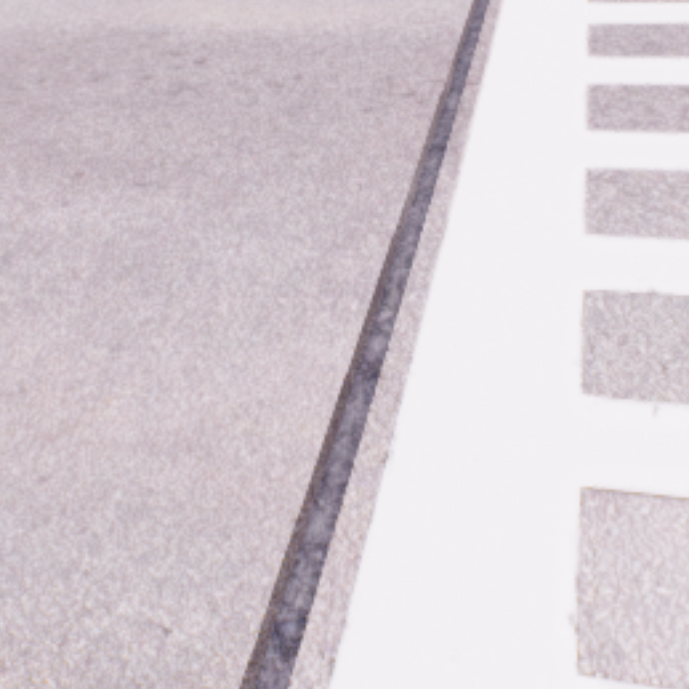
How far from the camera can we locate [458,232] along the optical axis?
279 cm

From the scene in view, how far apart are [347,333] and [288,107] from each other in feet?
5.00

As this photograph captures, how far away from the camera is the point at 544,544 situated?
1.93 m

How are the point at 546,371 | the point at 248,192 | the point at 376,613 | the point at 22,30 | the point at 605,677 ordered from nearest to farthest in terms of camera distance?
the point at 605,677
the point at 376,613
the point at 546,371
the point at 248,192
the point at 22,30

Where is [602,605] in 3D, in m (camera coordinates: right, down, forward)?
(0.52, 0.49, 1.82)

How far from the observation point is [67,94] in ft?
13.1

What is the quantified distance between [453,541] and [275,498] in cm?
43

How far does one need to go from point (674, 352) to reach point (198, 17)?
3448mm

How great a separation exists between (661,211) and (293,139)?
4.82 feet

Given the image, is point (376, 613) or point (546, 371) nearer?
point (376, 613)

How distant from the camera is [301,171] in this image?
126 inches

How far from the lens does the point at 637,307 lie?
2.42 metres

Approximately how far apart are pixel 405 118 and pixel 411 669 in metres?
2.25

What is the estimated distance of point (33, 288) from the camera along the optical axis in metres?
2.84

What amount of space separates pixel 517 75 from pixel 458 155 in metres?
0.74

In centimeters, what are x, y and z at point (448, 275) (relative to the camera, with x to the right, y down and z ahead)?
(32, -23, 263)

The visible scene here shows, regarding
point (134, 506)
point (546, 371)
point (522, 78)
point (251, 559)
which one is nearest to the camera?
point (251, 559)

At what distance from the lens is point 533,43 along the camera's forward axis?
12.6 feet

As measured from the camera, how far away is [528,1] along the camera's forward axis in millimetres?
4271

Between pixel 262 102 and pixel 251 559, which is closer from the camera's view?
pixel 251 559

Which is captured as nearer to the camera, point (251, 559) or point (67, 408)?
point (251, 559)

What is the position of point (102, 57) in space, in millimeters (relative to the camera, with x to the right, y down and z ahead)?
(-1266, -1512, 4298)

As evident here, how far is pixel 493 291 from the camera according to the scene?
2.55 meters
